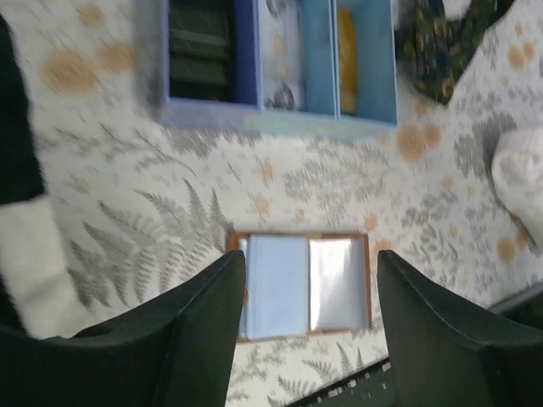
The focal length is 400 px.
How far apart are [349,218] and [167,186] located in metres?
0.195

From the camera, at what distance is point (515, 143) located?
50.0cm

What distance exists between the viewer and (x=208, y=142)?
1.268 ft

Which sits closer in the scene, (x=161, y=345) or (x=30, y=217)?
(x=161, y=345)

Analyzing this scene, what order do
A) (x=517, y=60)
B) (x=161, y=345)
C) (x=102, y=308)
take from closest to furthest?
(x=161, y=345) → (x=102, y=308) → (x=517, y=60)

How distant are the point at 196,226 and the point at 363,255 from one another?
18.1 centimetres

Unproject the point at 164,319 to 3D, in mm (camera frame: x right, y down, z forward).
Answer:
(-21, 23, 83)

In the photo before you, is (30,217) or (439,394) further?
(30,217)

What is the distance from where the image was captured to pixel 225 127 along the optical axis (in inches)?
15.10

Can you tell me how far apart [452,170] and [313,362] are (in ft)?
0.993

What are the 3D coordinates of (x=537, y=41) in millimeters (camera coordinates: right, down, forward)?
(443, -271, 613)

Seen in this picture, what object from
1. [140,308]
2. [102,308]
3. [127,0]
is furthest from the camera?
[127,0]

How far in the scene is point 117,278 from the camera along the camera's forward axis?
347 millimetres

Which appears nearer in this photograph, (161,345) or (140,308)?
(161,345)

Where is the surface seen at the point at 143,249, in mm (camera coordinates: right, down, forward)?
(-108, 39, 357)

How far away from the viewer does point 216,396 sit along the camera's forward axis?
0.109 m

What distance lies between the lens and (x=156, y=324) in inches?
3.14

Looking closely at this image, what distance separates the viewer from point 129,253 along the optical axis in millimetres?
352

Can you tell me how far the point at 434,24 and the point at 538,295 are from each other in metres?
0.418

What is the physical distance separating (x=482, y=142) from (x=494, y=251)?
0.155 m

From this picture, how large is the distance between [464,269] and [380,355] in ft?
0.547

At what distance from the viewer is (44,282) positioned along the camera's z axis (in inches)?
9.81

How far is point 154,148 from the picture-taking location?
368 mm
